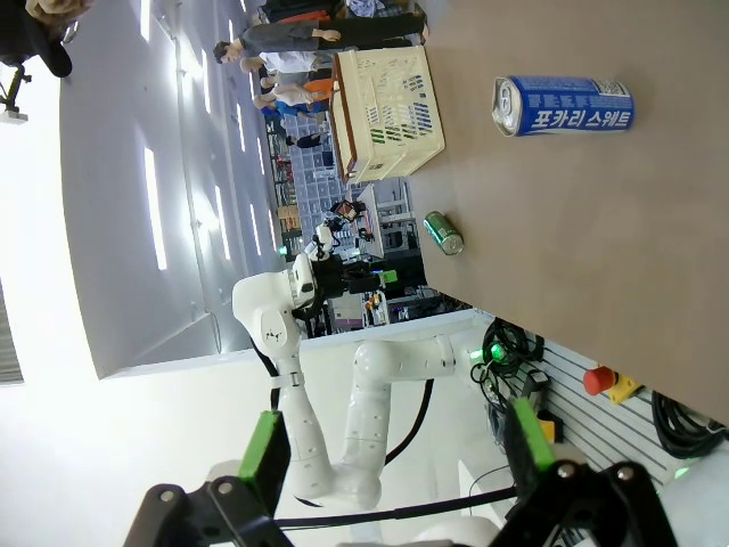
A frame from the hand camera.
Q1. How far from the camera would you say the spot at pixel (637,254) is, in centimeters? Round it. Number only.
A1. 38

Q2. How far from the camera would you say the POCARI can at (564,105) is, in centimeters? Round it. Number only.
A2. 29

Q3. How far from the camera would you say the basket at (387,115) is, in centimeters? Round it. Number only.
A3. 80

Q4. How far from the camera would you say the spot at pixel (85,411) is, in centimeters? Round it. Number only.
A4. 135

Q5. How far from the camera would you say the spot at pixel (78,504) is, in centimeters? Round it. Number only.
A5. 135

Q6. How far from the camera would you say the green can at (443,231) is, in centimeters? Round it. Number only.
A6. 89

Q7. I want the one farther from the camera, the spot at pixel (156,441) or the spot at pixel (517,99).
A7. spot at pixel (156,441)

